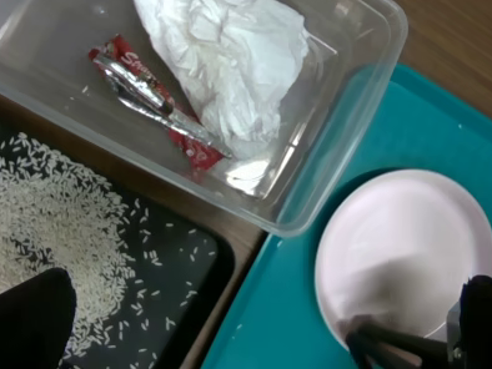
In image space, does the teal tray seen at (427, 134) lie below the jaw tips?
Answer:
no
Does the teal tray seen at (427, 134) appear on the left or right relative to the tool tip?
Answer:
right
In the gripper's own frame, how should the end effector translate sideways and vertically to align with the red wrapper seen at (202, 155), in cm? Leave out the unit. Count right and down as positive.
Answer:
[-5.7, 8.3]
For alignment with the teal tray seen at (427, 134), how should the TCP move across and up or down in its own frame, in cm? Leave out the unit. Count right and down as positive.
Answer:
[15.7, 9.3]
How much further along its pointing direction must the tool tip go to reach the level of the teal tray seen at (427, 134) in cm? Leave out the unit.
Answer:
29.9
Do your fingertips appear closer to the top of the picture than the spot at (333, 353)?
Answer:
yes
